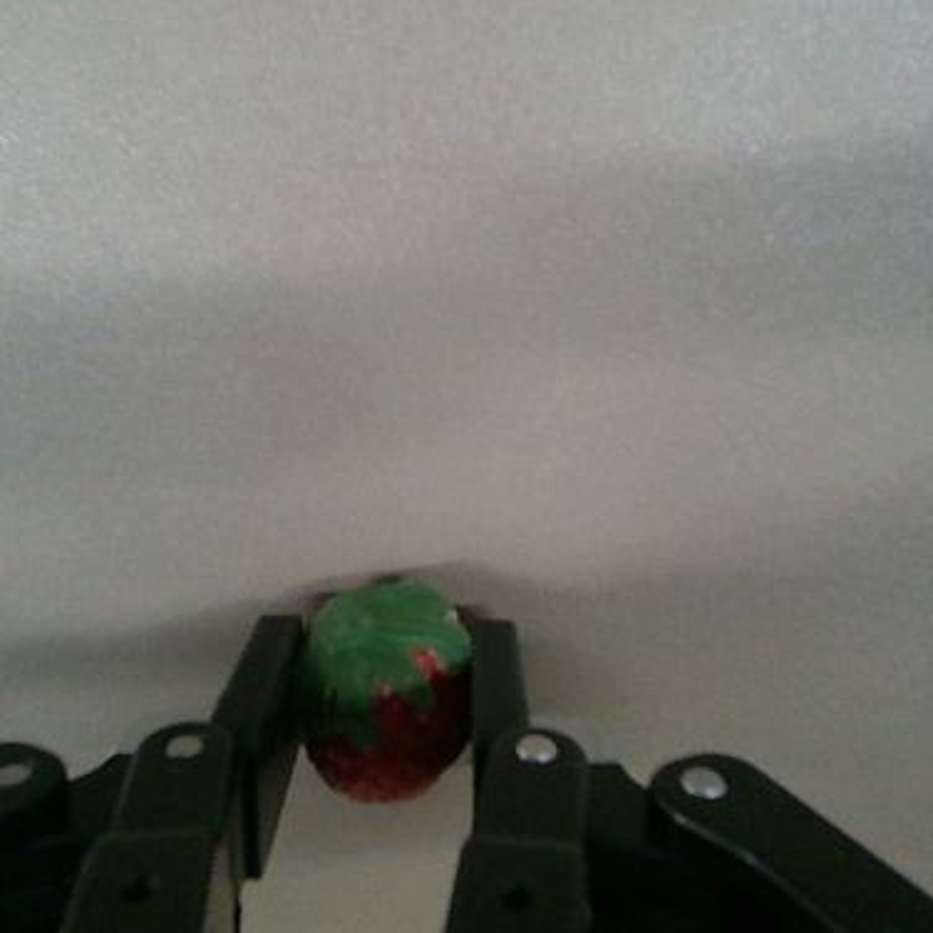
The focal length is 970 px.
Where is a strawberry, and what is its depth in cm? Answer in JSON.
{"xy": [383, 666], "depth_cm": 14.1}
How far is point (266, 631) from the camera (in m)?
0.15
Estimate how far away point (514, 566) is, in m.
0.16
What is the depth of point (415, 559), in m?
0.16
